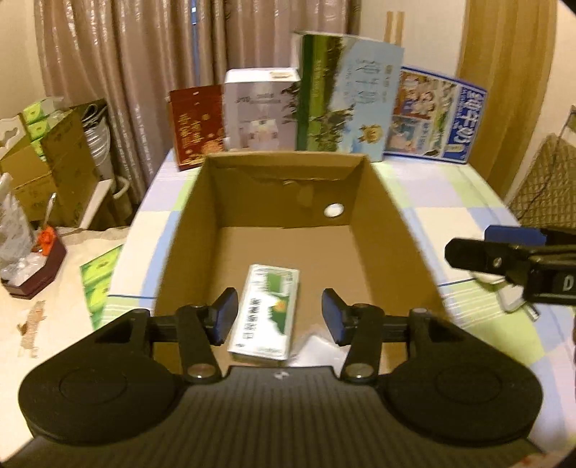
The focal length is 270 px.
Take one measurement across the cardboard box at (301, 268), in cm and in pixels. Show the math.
Real span ≈ 22.7 cm
Edges: (301, 152), (301, 338)
Span in pixels = 338 - 152 = 186 px
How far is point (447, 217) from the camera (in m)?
0.450
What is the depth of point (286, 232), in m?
0.409
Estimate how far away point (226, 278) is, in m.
0.344
